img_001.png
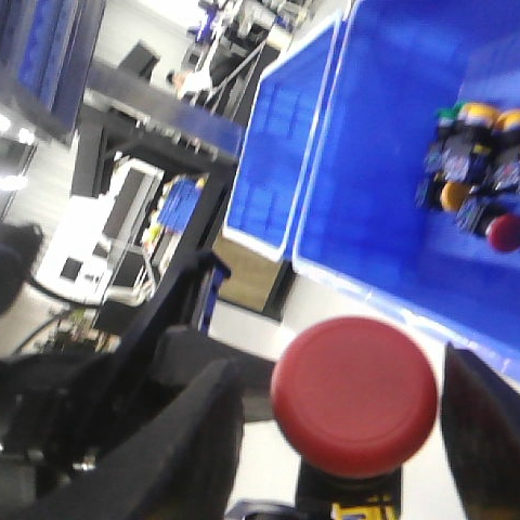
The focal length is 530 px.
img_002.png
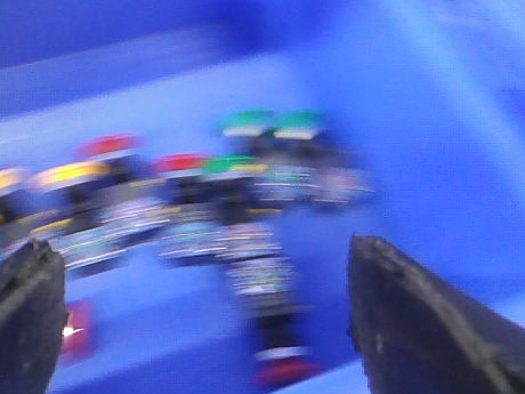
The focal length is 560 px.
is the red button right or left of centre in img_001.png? right
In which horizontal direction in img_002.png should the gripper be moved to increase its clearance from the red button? right
